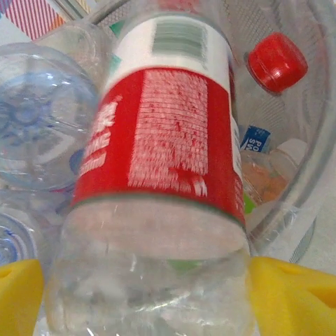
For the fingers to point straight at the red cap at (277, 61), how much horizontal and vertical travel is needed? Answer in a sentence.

The sideways and vertical offset from the gripper's axis to the red cap at (277, 61) is 2.8 inches to the right and 2.4 inches up.

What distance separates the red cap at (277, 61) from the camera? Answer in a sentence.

The scene depth at the red cap at (277, 61) is 5.8 inches.

